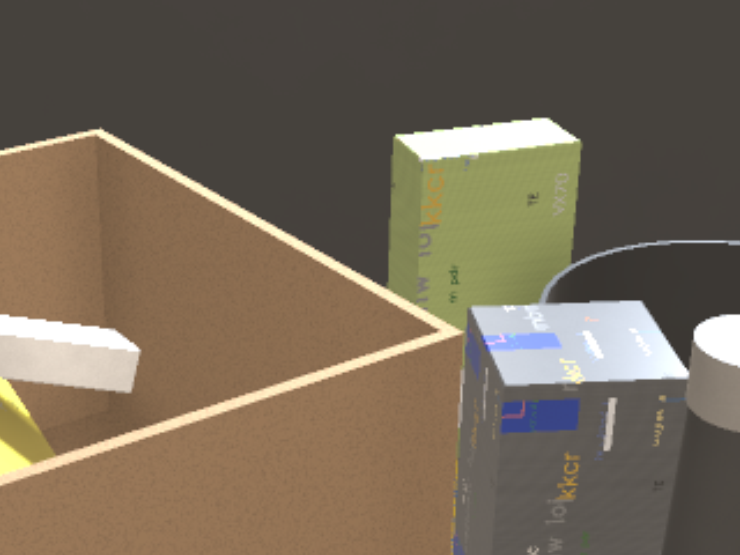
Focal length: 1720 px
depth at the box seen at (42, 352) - 77.0 cm.
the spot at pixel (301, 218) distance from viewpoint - 119.6 cm.
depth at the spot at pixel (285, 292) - 80.2 cm.
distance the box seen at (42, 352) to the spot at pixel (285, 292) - 11.6 cm.
